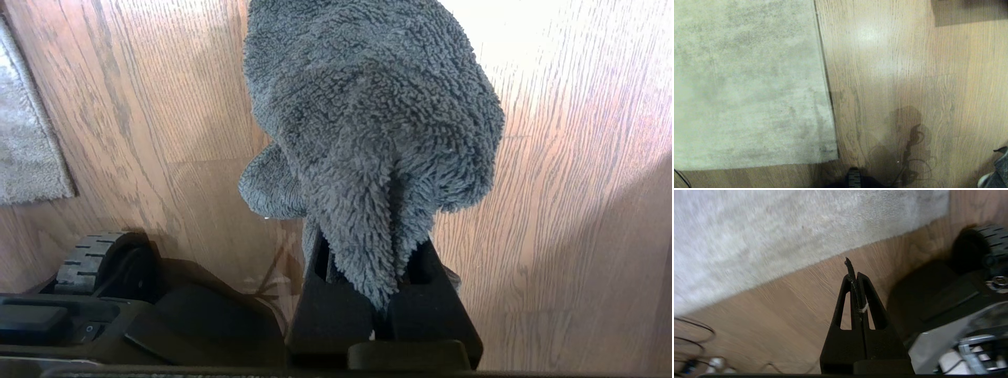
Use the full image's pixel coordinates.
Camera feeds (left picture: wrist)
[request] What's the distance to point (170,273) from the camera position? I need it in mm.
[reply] 559 millimeters
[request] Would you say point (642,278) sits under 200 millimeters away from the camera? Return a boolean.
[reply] False
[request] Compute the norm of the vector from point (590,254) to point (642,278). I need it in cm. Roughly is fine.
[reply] 11 centimeters
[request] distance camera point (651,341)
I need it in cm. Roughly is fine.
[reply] 60 centimeters
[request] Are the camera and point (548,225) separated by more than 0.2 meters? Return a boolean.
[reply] True
